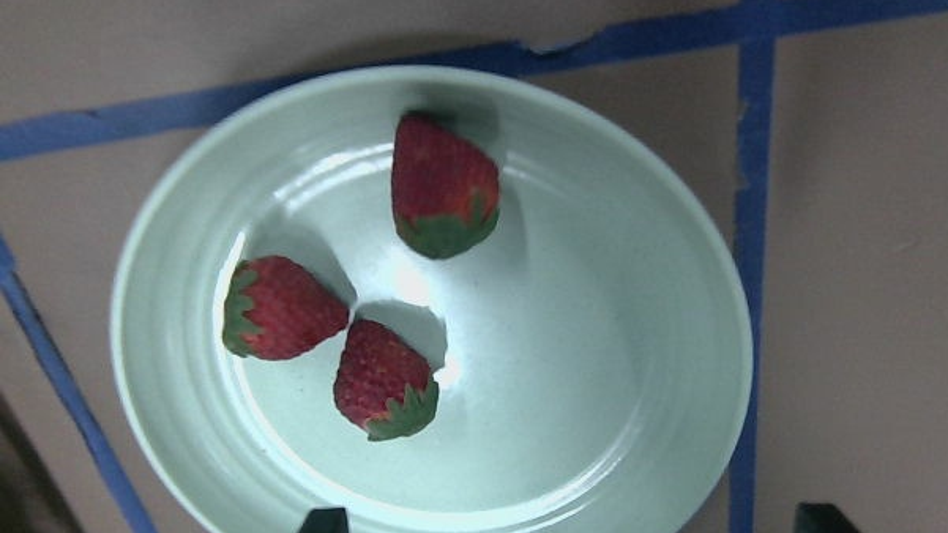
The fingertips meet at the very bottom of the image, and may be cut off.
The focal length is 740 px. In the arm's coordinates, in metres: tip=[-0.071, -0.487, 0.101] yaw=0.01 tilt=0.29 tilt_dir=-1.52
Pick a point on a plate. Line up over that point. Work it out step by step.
Plate: at (587, 335)
Going straight down, the gripper lands at: (555, 333)
Gap right in the picture ≈ 0.010 m
Gap up in the picture ≈ 0.000 m
Picture right, in the arm's axes = (cos(yaw), sin(yaw)) = (cos(0.01), sin(0.01)) = (1.000, 0.010)
Picture up, in the arm's axes = (-sin(yaw), cos(yaw)) = (-0.010, 1.000)
Move = gap right × picture right + gap up × picture up = 0.010 × (1.000, 0.010) + 0.000 × (-0.010, 1.000) = (0.010, 0.000) m
New position = tip + move = (-0.071, -0.487) + (0.010, 0.000) = (-0.061, -0.487) m
Distance to move = √(0.010² + 0.000²) = 0.010 m
Lined up before the move (within 0.02 m)? 0.010 < 0.02, so yes
